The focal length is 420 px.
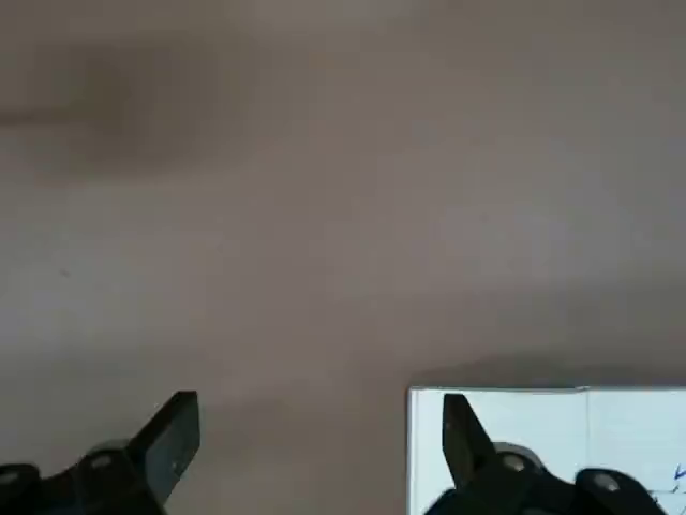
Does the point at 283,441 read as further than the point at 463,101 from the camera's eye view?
No

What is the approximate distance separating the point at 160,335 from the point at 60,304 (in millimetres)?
82

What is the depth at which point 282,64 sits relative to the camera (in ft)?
1.16

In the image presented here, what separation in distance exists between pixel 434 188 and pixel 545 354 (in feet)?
0.55

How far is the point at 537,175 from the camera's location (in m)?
0.36

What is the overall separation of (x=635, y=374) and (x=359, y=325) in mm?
239

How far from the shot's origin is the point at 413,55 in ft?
1.18

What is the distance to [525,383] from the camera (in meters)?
0.34

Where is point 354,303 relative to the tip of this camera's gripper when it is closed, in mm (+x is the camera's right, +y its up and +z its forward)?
(16, 18, 185)

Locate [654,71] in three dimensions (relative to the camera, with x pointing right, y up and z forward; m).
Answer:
(0.279, 0.173, 0.372)

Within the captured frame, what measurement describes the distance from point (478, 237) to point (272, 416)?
0.22m

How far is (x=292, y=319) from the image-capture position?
1.106ft

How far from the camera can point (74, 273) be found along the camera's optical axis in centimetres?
32.9

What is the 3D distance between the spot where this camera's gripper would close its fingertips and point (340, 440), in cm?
19.7

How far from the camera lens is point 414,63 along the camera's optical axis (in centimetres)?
36.0

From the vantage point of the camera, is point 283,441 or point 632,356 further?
point 632,356

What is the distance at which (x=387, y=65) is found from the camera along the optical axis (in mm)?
358

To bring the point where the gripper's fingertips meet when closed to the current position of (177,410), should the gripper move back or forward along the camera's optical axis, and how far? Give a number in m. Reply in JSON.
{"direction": "back", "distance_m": 0.032}

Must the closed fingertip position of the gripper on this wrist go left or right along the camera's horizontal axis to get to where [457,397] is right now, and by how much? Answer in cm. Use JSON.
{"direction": "right", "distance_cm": 4.4}

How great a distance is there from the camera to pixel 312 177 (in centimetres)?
34.7

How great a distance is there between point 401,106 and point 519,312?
0.20 metres

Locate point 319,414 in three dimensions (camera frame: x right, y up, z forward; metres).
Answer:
(-0.020, -0.121, 0.332)

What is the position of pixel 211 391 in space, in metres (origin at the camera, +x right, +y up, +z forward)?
(-0.105, -0.101, 0.328)

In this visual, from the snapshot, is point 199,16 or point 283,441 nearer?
point 283,441

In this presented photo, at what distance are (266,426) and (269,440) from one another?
1.1cm
